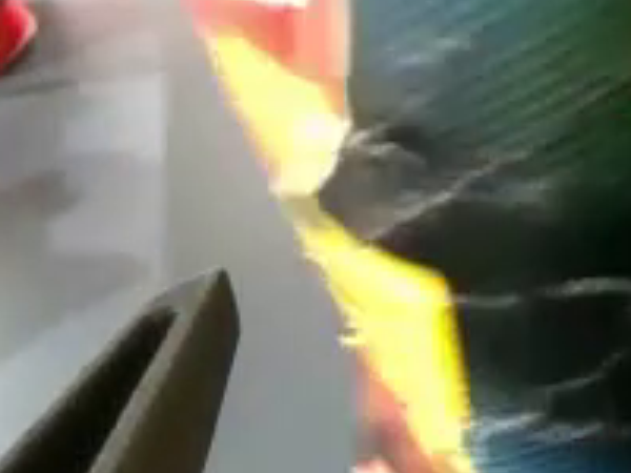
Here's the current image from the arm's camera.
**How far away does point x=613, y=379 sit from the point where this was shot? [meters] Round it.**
0.07 m.

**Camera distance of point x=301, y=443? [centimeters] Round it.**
26 cm.

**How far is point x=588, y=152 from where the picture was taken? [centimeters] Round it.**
6 cm.

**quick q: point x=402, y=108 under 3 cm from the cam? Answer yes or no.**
No.

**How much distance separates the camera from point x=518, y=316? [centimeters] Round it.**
7 cm.

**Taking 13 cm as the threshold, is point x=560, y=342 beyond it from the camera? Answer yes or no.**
No.

